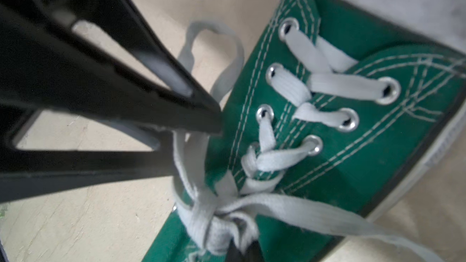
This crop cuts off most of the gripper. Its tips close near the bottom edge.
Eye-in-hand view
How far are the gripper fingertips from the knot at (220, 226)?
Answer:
0.7 inches.
